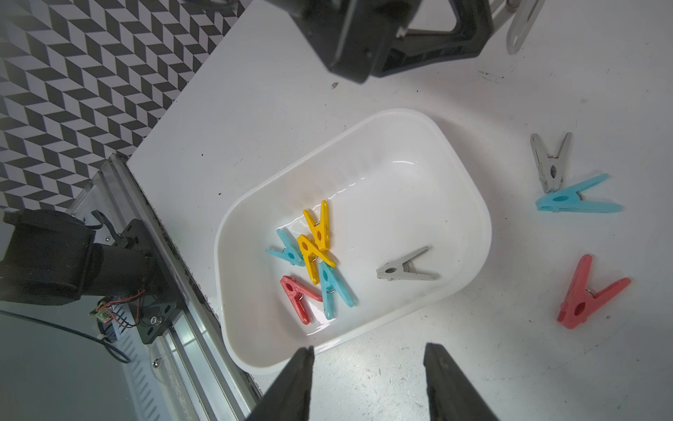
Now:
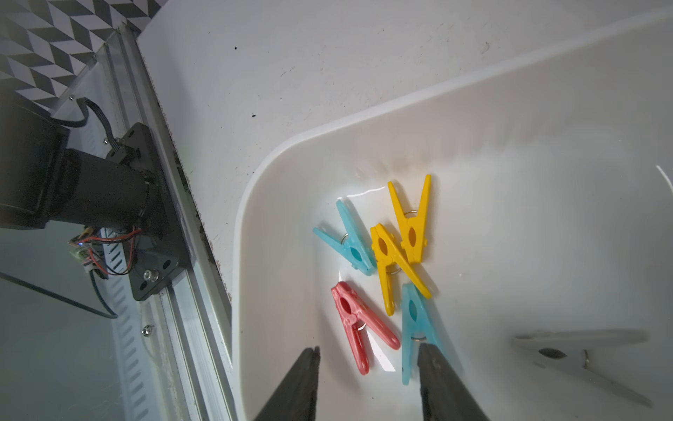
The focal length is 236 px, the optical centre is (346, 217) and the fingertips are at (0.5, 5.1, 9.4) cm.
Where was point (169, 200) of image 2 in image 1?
[164, 265]
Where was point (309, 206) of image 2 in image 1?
[261, 237]
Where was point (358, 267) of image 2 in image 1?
[294, 262]
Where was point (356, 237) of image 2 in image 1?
[290, 246]
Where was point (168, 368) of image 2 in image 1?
[176, 384]
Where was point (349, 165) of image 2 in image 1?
[280, 206]
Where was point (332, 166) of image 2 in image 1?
[270, 209]
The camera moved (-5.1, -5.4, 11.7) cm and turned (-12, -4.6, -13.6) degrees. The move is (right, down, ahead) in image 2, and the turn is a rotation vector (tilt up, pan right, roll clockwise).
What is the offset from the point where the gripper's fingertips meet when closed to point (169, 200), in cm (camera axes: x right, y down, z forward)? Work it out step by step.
Same point in image 1: (164, 265)
Lens distortion: small, but non-square pixels can throw off triangulation
Estimated depth ≈ 25.1 cm
Right of the camera ≈ -19.0 cm
Down from the camera ≈ -1.7 cm
Offset = (right, down, depth) − fingertips = (-19.0, -1.7, 25.1) − (0.5, 5.1, 9.4) = (-19.5, -6.8, 15.7) cm
Between the fingers? no
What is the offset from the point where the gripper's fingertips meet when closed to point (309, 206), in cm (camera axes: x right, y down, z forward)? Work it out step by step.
Same point in image 1: (261, 237)
Lens distortion: small, but non-square pixels can throw off triangulation
Estimated depth ≈ 17.6 cm
Right of the camera = (x − centre x) × depth / focal length = (309 − 346) × 17.6 / 236 = -2.8 cm
Down from the camera = (y − centre y) × depth / focal length = (206 − 217) × 17.6 / 236 = -0.8 cm
Offset = (right, down, depth) − fingertips = (-2.8, -0.8, 17.6) − (0.5, 5.1, 9.4) = (-3.3, -5.9, 8.2) cm
Between the fingers? no
